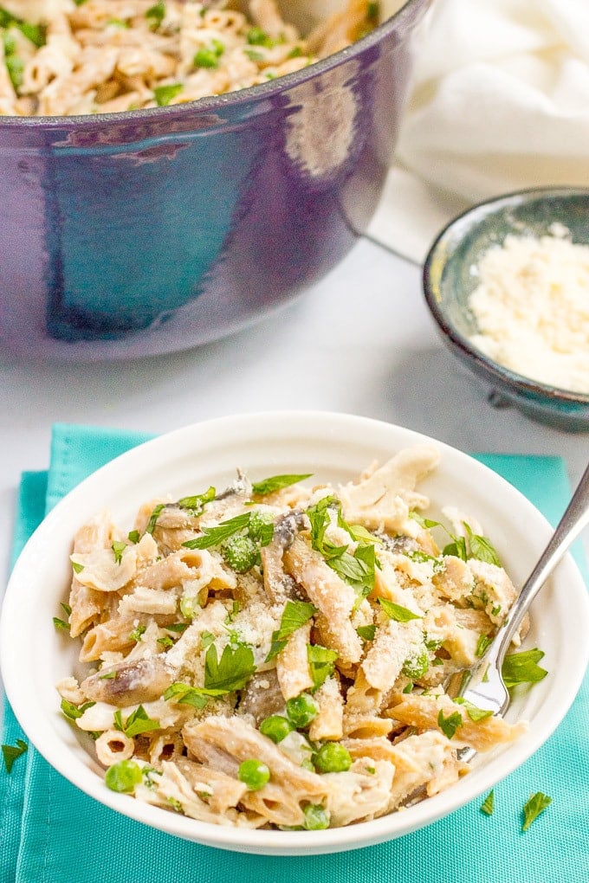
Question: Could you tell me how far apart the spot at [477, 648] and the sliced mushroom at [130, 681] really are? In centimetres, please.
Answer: 10 cm.

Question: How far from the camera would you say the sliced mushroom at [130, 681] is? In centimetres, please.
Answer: 39 cm.

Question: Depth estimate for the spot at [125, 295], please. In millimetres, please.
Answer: 503 mm.

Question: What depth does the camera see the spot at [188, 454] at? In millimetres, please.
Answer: 464 mm.

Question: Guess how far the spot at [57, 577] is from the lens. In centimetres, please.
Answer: 43 cm.

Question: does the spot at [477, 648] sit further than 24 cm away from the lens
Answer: Yep.

